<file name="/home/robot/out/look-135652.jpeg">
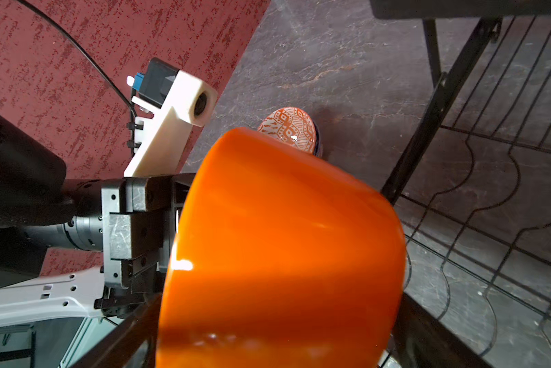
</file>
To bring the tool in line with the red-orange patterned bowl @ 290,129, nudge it right.
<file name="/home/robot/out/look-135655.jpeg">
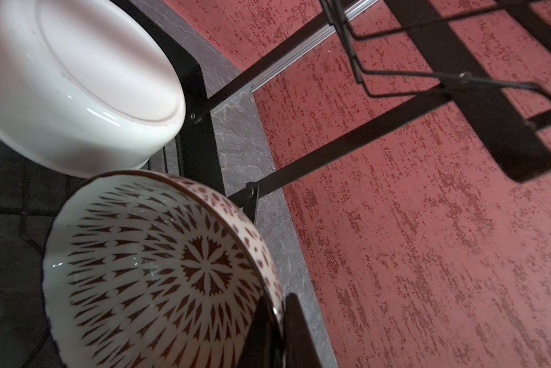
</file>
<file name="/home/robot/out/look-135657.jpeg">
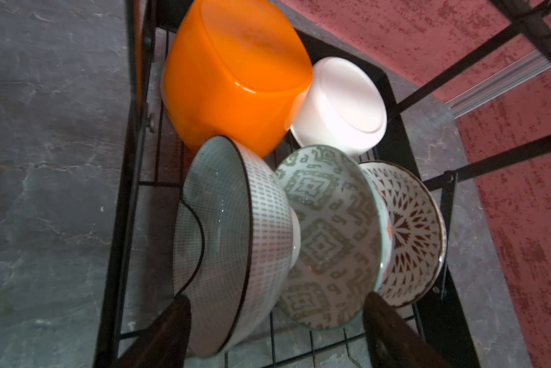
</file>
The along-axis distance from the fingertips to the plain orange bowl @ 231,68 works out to 9.0 centimetres.
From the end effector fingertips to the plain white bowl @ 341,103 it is 18.3 centimetres.
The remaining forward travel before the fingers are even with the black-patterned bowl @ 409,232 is 7.9 centimetres.
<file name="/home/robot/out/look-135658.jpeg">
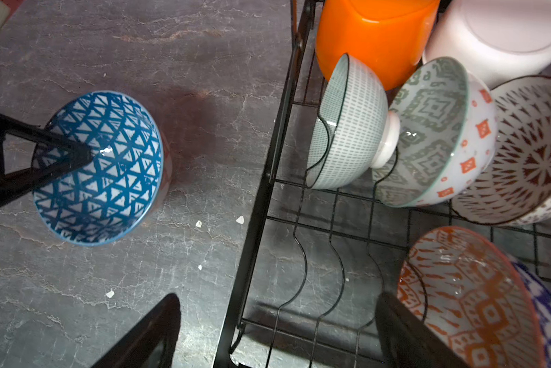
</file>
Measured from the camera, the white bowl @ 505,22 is 20.8 centimetres away.
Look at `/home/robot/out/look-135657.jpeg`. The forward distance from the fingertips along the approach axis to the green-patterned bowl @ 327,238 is 9.7 centimetres.
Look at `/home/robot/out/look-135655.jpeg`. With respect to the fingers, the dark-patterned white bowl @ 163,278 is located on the left.
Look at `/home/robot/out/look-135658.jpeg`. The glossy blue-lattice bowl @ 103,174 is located 21.8 centimetres from the end effector's fingertips.
